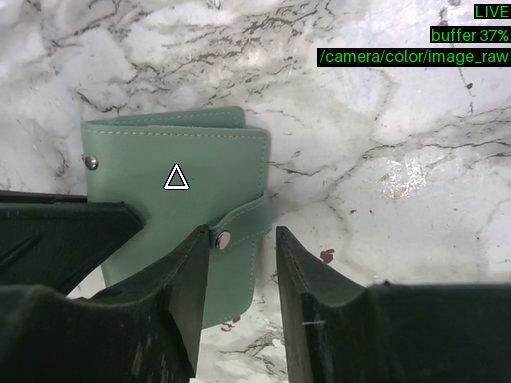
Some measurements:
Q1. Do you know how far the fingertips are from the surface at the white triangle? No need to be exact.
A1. 4 centimeters.

